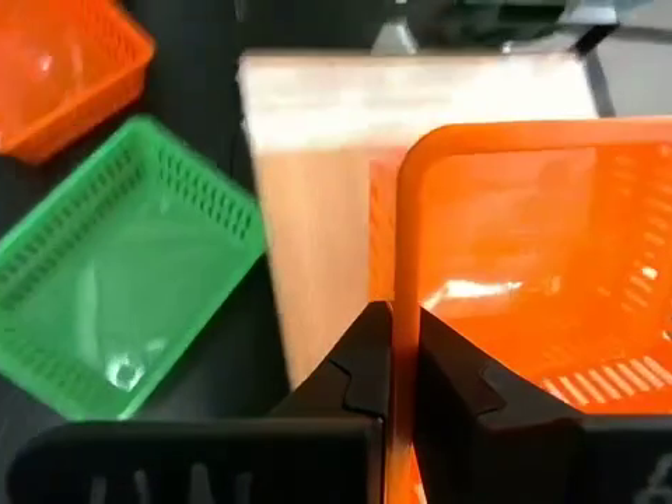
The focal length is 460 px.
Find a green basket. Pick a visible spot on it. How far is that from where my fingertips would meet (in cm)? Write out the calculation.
Where the fingertips would meet: at (406, 328), depth ≈ 10.9 cm
Green basket: at (98, 273), depth ≈ 29.8 cm
Forward = object depth − fingertip depth = 29.8 − 10.9 = 18.9 cm
Right of the fingertips ≈ -18.2 cm
Down from the fingertips ≈ -0.3 cm
Total distance = √(forward² + right² + down²) = √(18.9² + (-18.2)² + (-0.3)²) = 26.2 cm
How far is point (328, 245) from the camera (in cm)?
19.9
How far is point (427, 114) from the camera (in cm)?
22.6
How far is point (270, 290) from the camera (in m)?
0.325
